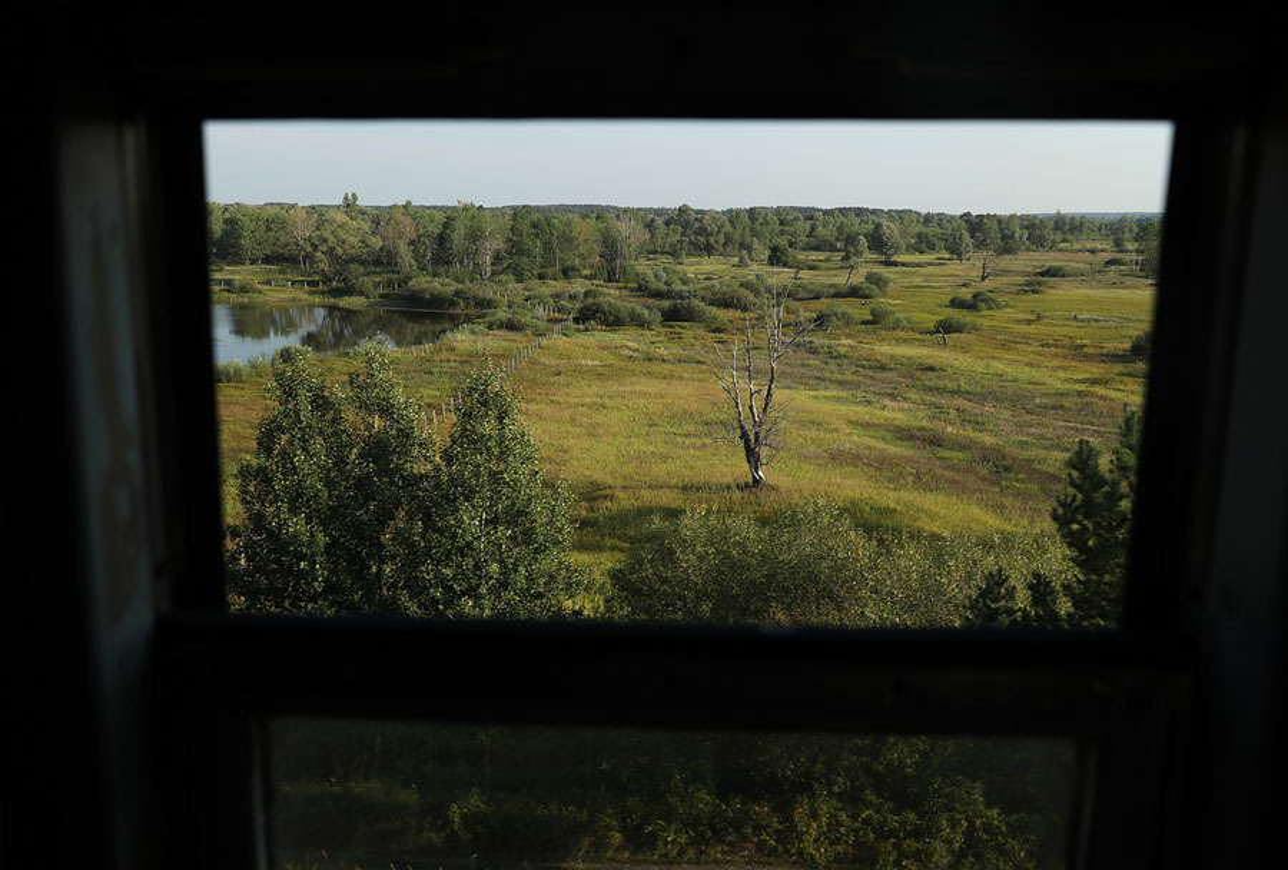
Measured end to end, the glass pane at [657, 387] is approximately 72 cm.
